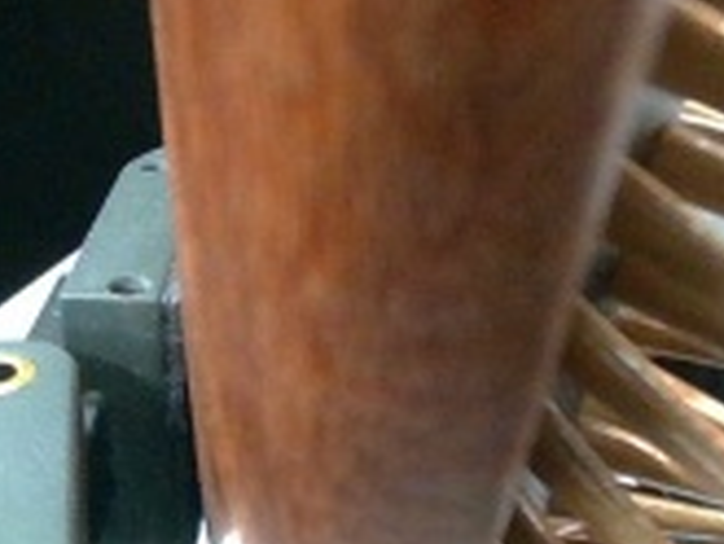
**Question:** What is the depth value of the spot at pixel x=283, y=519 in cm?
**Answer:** 7 cm.

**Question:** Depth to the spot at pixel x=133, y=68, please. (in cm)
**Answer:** 129 cm.

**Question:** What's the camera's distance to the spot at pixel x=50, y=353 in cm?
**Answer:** 8 cm.

